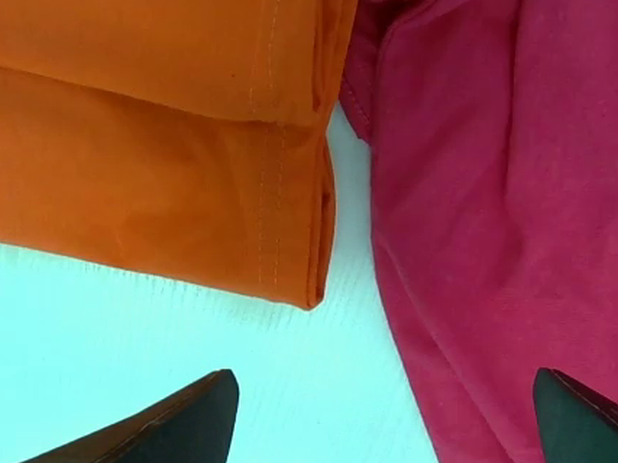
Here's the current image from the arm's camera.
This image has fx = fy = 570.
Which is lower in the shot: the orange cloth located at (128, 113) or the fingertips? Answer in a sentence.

In the shot, the fingertips appear lower than the orange cloth located at (128, 113).

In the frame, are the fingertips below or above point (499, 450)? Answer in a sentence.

The fingertips appear above point (499, 450) in the frame.

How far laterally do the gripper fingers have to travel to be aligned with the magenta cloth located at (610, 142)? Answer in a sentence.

It's 85 millimeters to the right.

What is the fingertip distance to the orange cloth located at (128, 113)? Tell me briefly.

About 127 millimeters straight-line.

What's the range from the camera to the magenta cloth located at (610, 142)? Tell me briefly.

Close to 212 millimeters.

